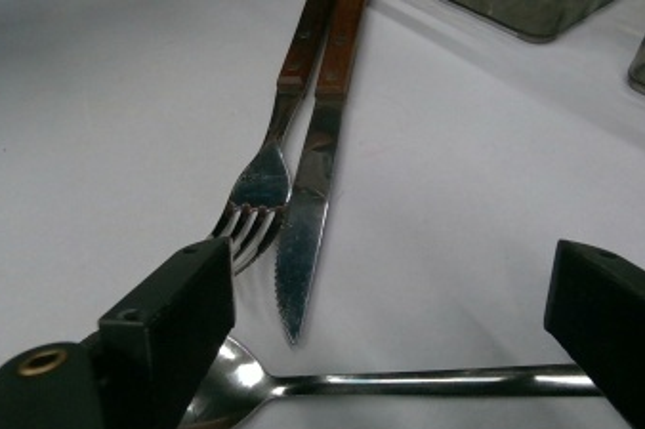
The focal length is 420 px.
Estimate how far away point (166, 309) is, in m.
0.065
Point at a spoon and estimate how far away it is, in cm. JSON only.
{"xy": [237, 386], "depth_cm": 11.6}
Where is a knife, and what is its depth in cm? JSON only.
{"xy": [306, 216], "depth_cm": 14.5}
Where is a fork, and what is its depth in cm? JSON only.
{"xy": [249, 224], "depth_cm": 14.7}
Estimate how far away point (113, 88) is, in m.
0.211
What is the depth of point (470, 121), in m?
0.171
